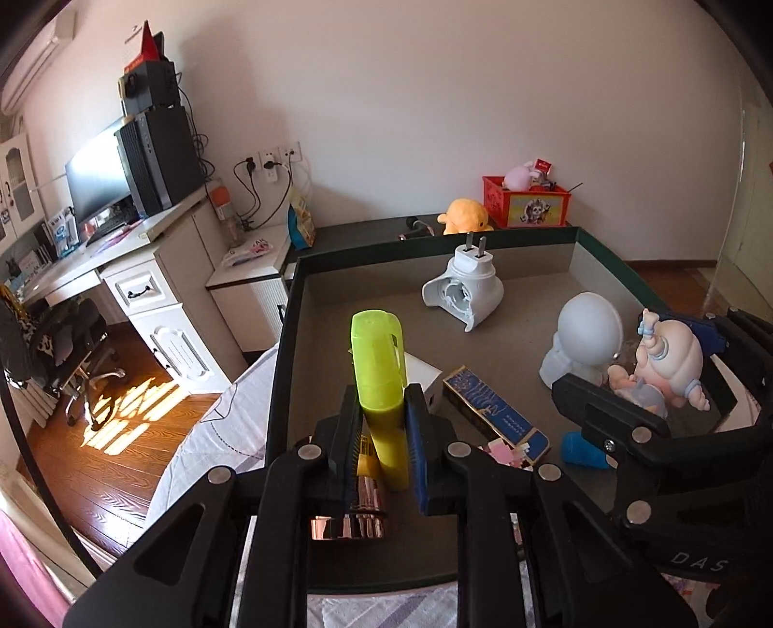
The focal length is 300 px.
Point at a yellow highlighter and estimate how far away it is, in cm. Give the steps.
Pixel: (377, 332)
Endpoints: (360, 403), (403, 398)
Size in the image = sqrt((403 - 360)^2 + (403 - 398)^2) = 43 px
Actual size: about 1.5 cm
Distance = focal length * actual size / size in the image = 300 * 1.5 / 43 = 10.5 cm
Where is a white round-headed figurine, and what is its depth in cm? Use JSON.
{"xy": [589, 336], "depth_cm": 14.1}
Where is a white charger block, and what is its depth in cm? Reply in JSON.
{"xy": [468, 291], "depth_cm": 21.6}
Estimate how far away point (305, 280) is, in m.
0.240
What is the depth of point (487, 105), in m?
0.913
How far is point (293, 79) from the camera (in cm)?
81.5
